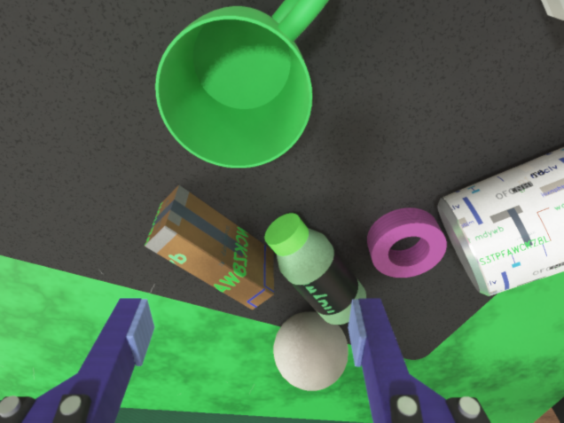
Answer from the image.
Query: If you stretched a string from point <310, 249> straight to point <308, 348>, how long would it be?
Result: 9.6 centimetres
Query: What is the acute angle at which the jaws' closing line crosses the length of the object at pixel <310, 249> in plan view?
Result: 57 degrees
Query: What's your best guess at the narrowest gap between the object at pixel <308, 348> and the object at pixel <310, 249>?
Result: 0.8 centimetres
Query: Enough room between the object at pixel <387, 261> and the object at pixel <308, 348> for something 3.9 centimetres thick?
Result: yes
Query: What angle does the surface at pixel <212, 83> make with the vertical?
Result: 90 degrees
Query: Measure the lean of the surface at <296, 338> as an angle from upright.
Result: 13 degrees
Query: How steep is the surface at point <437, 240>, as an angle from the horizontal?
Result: 0 degrees
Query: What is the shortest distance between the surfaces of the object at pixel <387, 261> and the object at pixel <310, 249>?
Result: 1.8 centimetres
